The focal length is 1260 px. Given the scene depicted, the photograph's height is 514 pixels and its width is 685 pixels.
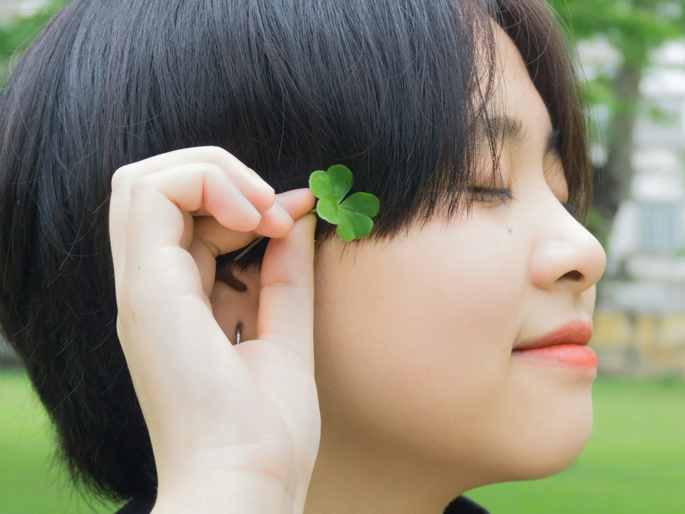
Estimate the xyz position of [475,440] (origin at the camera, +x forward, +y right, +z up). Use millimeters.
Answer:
(1424, 152, -209)

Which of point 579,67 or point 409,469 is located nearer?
point 409,469

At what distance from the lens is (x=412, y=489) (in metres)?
1.52

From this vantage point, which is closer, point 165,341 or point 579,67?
point 165,341

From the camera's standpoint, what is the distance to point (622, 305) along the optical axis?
109 feet

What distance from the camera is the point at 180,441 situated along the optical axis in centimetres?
122

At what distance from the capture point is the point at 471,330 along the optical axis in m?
1.39

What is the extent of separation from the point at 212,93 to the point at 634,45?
9.27 metres

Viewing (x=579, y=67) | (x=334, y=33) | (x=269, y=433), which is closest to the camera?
(x=269, y=433)

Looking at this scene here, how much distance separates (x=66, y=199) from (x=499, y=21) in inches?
23.2

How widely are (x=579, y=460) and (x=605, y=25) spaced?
584cm

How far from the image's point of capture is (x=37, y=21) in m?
5.14

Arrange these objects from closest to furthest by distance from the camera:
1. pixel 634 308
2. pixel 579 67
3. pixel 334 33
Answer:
pixel 334 33, pixel 579 67, pixel 634 308

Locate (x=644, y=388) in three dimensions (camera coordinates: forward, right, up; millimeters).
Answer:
(26876, 6565, -2855)

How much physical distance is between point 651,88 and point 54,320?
35.3 meters

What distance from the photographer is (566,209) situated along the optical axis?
175 cm

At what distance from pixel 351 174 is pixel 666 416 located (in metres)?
18.8

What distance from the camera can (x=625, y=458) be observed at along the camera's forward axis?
13656 mm

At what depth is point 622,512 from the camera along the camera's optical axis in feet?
31.9

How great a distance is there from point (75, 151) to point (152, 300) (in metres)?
0.33

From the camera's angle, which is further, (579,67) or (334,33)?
(579,67)

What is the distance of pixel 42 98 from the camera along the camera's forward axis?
5.14 feet

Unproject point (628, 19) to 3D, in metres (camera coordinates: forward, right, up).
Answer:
(9.54, 2.19, 1.82)
